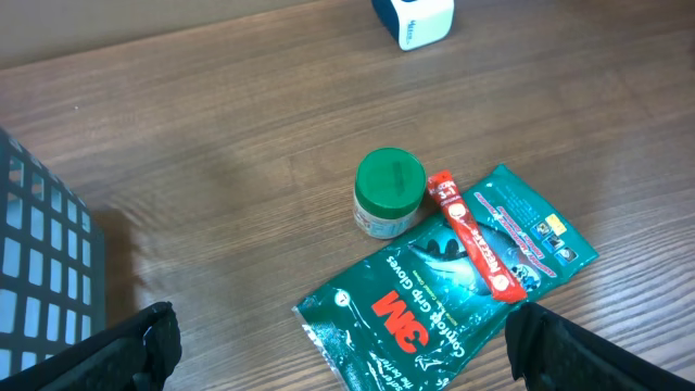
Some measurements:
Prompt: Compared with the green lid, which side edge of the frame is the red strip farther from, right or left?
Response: left

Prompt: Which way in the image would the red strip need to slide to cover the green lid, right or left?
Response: left

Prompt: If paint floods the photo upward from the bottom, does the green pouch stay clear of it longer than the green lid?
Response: no

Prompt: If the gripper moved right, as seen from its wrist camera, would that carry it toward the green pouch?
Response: yes

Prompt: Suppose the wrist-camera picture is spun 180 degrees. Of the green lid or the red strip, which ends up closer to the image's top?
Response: the red strip

